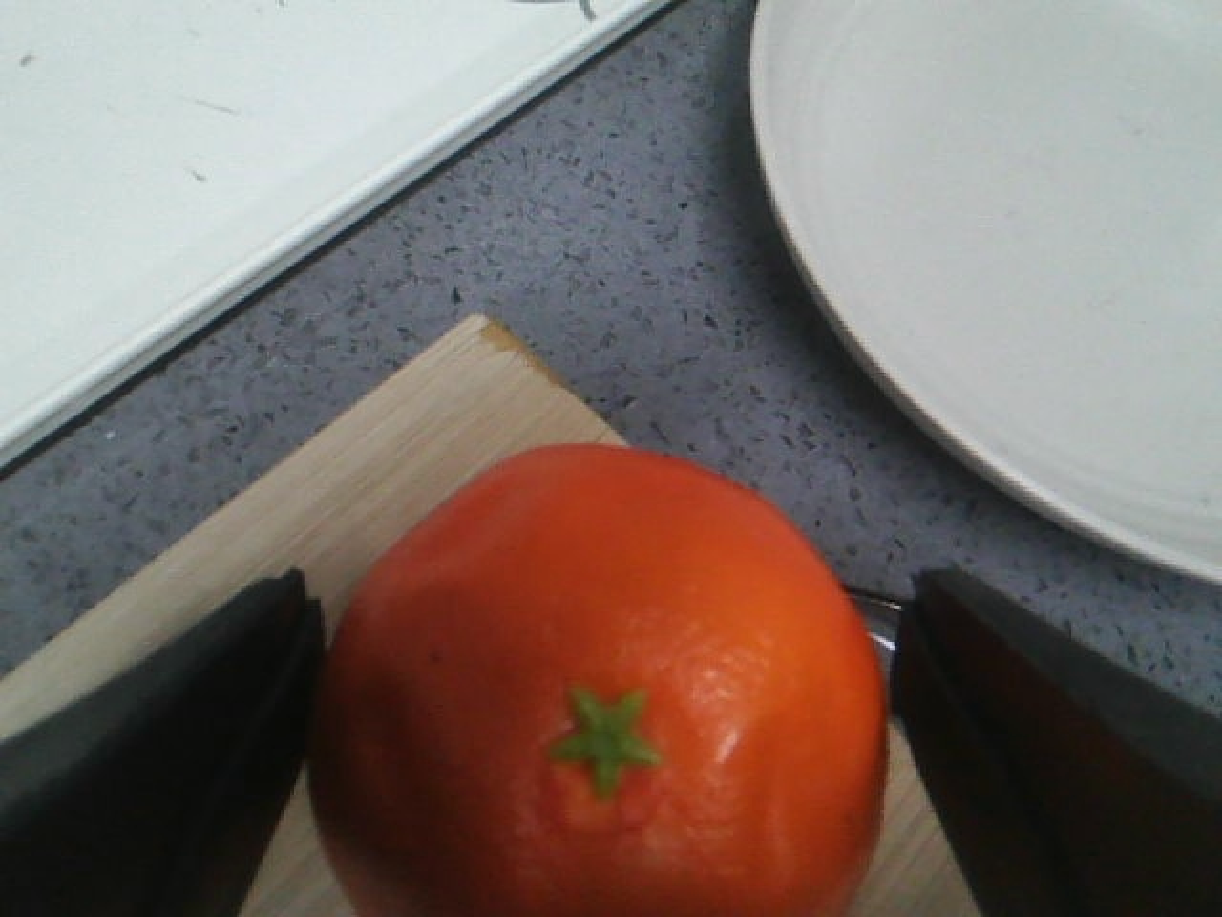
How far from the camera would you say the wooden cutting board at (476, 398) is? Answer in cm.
16.6
